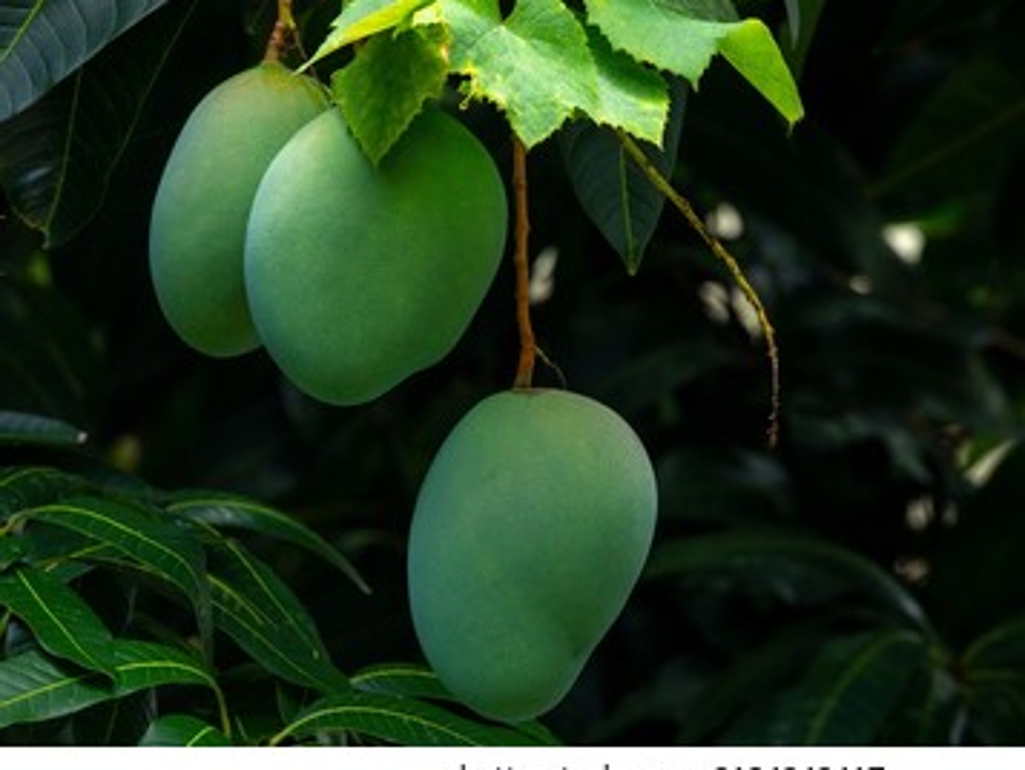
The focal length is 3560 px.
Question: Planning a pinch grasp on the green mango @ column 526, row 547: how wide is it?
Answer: 0.08 m

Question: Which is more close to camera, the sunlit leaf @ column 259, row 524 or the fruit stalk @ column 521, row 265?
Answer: The fruit stalk

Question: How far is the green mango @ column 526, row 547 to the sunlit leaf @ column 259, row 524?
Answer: 0.31 m

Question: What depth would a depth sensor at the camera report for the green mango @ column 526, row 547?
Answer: 1.19 m

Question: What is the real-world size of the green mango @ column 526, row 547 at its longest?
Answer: 0.11 m

